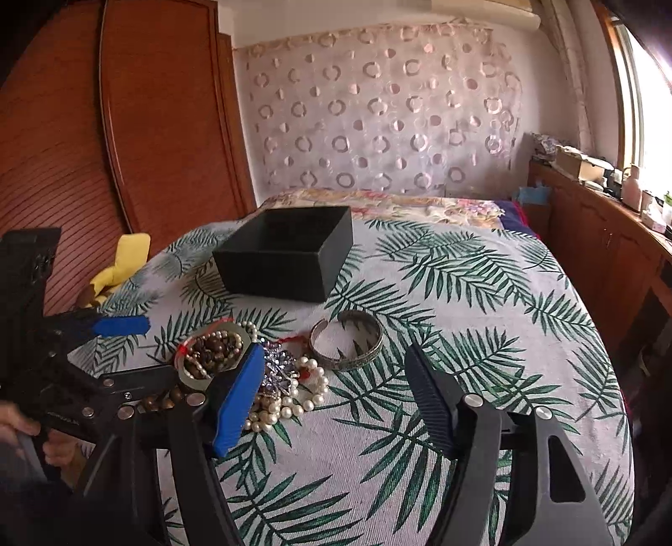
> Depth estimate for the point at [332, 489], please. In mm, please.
Depth: 117 mm.
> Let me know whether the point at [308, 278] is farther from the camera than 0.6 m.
No.
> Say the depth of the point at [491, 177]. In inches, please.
Roughly 66.9 in.
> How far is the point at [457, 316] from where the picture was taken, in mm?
Maybe 221 mm.
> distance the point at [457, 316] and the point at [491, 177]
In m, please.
It's about 2.079 m.
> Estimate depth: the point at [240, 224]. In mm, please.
Around 488 mm.
